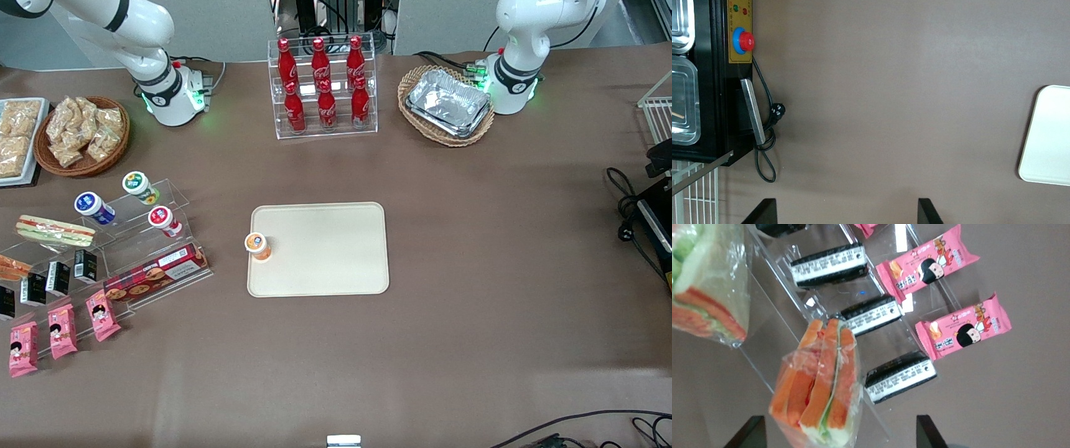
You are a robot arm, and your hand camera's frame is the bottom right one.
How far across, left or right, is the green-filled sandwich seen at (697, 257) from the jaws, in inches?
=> That's 3.6in to the left.
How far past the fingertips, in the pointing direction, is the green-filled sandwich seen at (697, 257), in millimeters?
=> I'd say 15mm.
